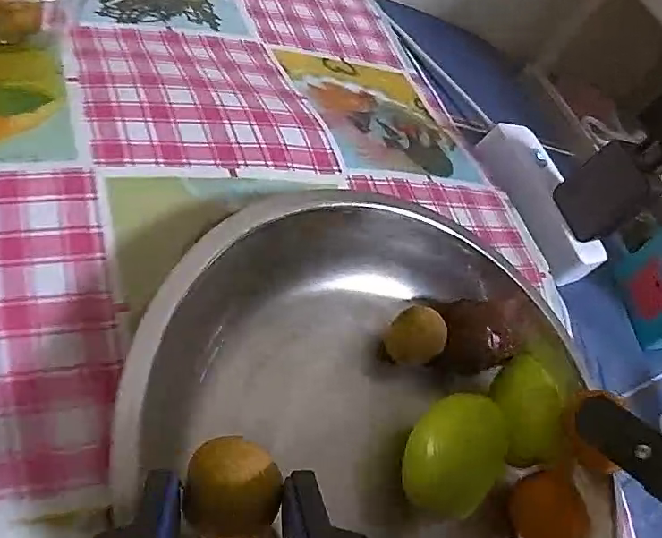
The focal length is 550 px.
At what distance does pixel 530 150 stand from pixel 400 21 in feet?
0.594

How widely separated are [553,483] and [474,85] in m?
0.356

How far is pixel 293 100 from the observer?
298 millimetres

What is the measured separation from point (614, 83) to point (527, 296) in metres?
0.572

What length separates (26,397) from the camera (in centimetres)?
15.3

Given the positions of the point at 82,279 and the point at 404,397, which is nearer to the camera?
the point at 82,279

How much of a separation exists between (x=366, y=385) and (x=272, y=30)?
24.9 cm

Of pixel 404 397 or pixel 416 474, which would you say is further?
pixel 404 397

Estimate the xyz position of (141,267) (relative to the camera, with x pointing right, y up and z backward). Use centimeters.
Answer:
(-7.0, 0.1, -19.6)

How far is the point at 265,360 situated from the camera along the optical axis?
0.669 feet

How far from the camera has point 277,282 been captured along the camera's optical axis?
8.47 inches

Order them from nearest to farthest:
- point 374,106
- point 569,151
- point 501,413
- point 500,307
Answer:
point 501,413
point 500,307
point 374,106
point 569,151

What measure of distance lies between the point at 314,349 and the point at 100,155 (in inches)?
4.71

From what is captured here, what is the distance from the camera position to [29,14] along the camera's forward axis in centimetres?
22.1

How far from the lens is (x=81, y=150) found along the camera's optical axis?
20.7cm

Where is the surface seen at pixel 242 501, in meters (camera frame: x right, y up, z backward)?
(-0.018, -0.050, -0.109)

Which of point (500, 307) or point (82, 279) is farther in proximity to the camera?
point (500, 307)

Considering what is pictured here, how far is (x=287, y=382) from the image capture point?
0.205m

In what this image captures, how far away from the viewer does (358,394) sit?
0.721 feet

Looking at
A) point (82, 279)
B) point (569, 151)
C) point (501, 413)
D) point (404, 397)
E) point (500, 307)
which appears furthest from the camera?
point (569, 151)

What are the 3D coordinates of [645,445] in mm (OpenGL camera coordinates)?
(115, -57, -166)

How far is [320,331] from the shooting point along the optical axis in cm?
22.5

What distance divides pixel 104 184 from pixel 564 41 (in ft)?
1.835
